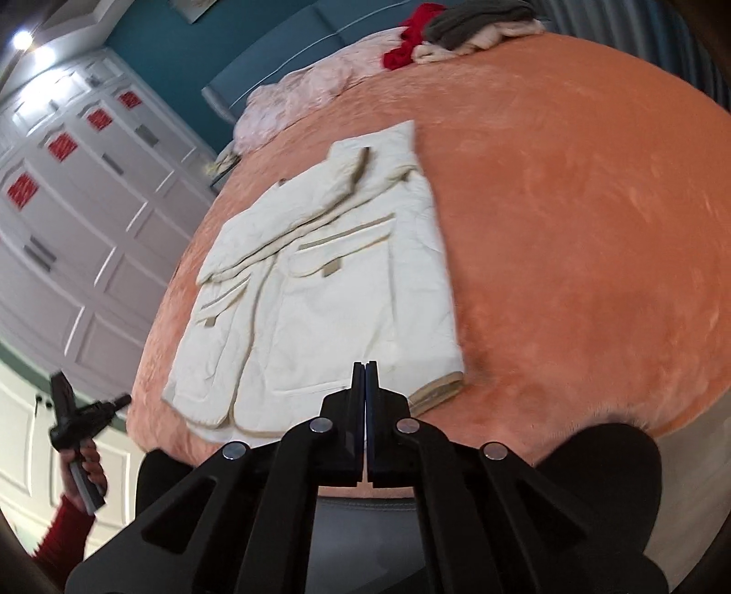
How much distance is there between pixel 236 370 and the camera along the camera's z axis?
0.336 meters

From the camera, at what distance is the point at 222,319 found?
42.9cm

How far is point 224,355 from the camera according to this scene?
0.370 metres

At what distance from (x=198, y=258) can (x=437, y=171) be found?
0.742 meters

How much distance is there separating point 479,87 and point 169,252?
5.736 feet

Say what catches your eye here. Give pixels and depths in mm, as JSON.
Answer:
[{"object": "pink blanket", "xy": [302, 91], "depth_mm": 1108}]

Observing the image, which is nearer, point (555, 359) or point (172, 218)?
point (555, 359)

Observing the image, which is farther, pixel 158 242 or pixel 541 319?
pixel 158 242

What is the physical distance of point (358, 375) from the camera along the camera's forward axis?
0.109 m

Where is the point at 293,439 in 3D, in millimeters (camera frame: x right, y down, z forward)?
(-20, 39, 69)

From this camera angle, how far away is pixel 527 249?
0.225 metres

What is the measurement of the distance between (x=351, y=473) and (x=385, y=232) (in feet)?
0.924

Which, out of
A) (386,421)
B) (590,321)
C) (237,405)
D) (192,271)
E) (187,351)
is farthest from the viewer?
(192,271)

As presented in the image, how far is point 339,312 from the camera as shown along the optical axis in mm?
292

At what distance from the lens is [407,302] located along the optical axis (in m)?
0.244

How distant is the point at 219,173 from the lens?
1749 mm

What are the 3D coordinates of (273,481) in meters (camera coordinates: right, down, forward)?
(-0.022, 0.043, 0.053)

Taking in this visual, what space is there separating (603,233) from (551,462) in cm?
20.1
